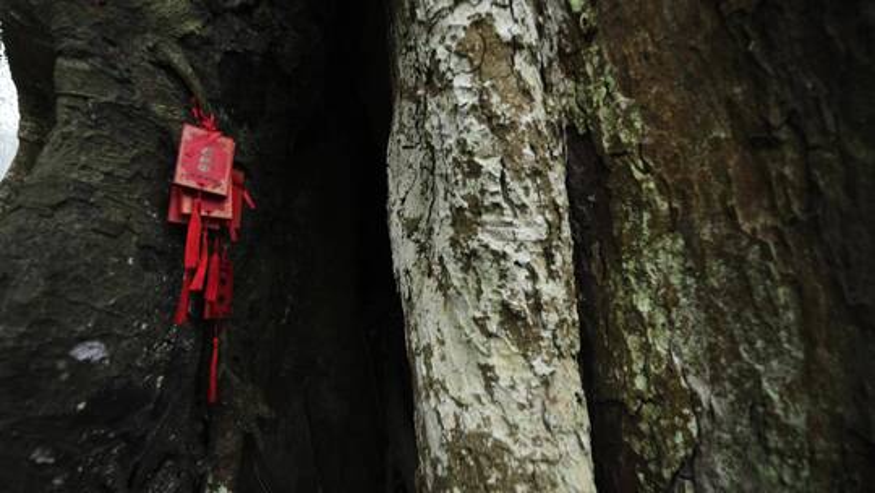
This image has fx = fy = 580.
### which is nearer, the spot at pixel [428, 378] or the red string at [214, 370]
the spot at pixel [428, 378]

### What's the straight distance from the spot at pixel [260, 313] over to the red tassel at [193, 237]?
8.2 in

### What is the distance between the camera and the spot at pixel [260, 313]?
34.4 in

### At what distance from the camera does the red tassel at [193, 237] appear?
27.5 in

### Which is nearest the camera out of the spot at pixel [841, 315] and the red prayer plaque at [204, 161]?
the spot at pixel [841, 315]

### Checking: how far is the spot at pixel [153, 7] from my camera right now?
29.1 in

